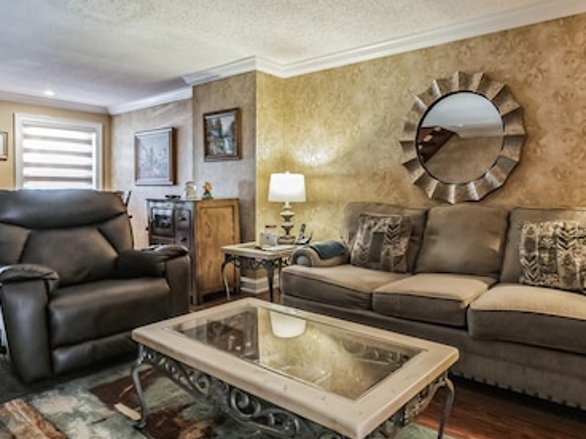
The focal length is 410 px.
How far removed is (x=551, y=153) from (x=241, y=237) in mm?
3048

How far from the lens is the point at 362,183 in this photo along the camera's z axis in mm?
3732

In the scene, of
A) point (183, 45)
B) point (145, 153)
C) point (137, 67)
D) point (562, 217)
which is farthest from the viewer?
point (145, 153)

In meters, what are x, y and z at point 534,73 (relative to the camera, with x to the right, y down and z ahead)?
(1.74, -1.05, 2.59)

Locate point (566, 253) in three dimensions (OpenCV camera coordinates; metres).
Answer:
(1.58, 0.20, 2.13)

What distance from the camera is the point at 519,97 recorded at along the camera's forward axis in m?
2.68

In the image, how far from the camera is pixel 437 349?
62.7 inches

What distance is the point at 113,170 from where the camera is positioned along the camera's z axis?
716 centimetres

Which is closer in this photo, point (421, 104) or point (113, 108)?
point (421, 104)

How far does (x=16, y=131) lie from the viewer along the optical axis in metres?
6.47

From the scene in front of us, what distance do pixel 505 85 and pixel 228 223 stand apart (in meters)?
2.89

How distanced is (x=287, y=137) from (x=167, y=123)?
7.55 ft

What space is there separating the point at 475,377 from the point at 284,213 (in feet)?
7.51

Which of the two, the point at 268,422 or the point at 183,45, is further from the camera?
the point at 183,45

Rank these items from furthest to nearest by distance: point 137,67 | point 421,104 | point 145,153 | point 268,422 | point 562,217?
1. point 145,153
2. point 137,67
3. point 421,104
4. point 562,217
5. point 268,422

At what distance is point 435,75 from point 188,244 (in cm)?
274

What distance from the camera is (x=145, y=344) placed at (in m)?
1.95

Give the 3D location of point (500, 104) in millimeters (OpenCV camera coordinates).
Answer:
(1543, -856, 2733)

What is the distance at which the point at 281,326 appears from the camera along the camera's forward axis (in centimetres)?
212

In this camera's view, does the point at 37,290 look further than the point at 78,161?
No

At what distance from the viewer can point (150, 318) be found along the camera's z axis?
9.38 ft

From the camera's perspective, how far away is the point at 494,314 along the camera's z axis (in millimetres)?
1939

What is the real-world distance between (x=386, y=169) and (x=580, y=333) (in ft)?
7.02
